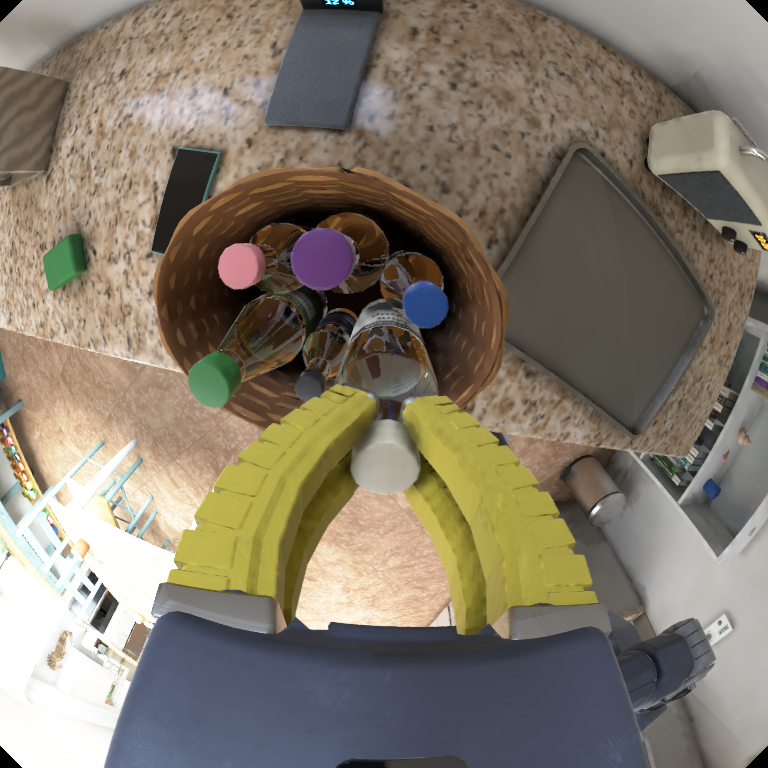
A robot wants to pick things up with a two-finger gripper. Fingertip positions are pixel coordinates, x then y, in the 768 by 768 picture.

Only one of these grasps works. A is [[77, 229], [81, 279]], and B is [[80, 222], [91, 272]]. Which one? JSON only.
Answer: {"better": "A", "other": "slips"}

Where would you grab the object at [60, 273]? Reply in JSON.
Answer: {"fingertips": [[76, 283], [80, 229]]}

